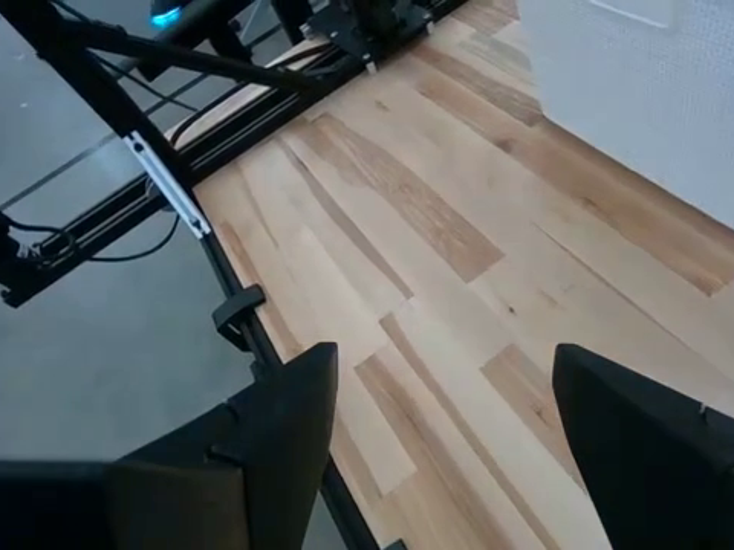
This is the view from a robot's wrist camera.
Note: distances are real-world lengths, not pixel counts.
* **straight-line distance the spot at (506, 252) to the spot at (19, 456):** 1.973 meters
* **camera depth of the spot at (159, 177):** 0.640 meters
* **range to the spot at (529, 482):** 0.351 meters
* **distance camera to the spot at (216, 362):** 1.679 meters
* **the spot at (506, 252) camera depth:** 0.467 meters
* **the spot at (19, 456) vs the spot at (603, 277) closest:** The spot at (603, 277)
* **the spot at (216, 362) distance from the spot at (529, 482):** 1.470 meters
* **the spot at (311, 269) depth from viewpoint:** 0.546 meters
